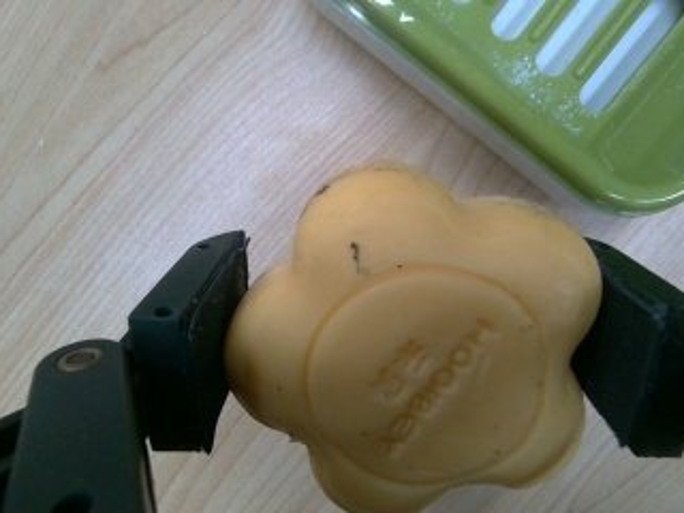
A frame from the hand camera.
distance from camera to the surface at (627, 178)? Roughly is fine. Spell it out. Answer: Five inches.
For this photo, is the surface at (420, 86) or the surface at (452, 334) closer to the camera? Answer: The surface at (452, 334).
is the surface at (520, 334) nearer to camera compared to the surface at (182, 92) Answer: Yes.
In this picture, how far from the camera is the surface at (377, 142)? Roughly is fine. Spell it out. Answer: Six inches.
Estimate the true distance between the surface at (520, 334) and the surface at (377, 142). Roughly is fine. Spell it out. Answer: Four inches.
